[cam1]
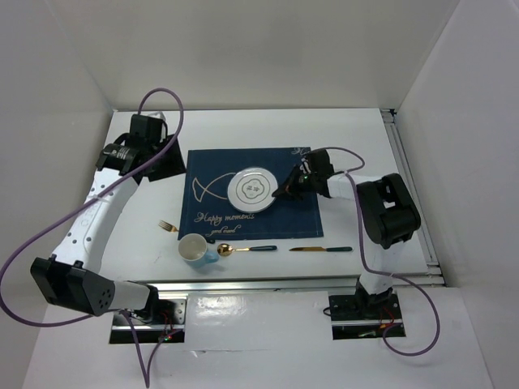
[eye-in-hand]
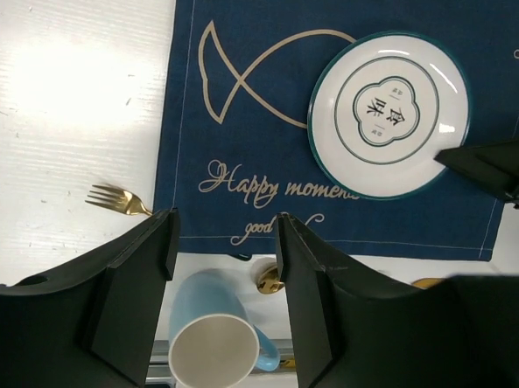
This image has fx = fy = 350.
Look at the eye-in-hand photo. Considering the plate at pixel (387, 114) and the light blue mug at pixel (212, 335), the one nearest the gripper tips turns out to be the light blue mug.
